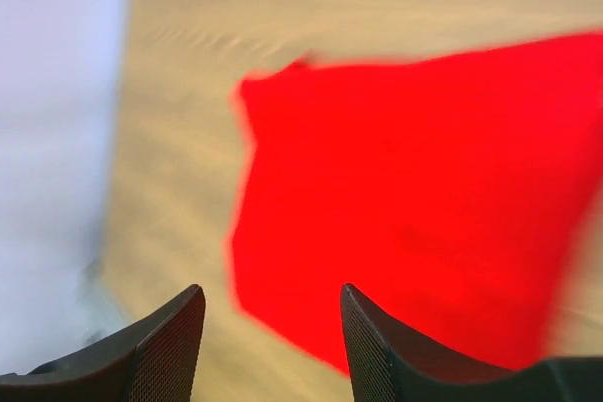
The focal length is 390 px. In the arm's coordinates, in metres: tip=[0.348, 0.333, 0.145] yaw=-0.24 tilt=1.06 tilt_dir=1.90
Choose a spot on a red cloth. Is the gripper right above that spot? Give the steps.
Red cloth: at (433, 184)
Spot straight below the gripper: (407, 268)
Offset right in the picture ≈ 0.015 m
Offset up in the picture ≈ 0.047 m
Picture right, in the arm's axes = (cos(yaw), sin(yaw)) = (cos(-0.24), sin(-0.24)) = (0.971, -0.238)
Picture up, in the arm's axes = (-sin(yaw), cos(yaw)) = (0.238, 0.971)
Move = offset right × picture right + offset up × picture up = 0.015 × (0.971, -0.238) + 0.047 × (0.238, 0.971) = (0.026, 0.042) m
New position = tip + move = (0.348, 0.333) + (0.026, 0.042) = (0.374, 0.375) m
Length of the move = √(0.026² + 0.042²) = 0.049 m
Lined up (within 0.02 m)? 0.049 ≥ 0.02, so no
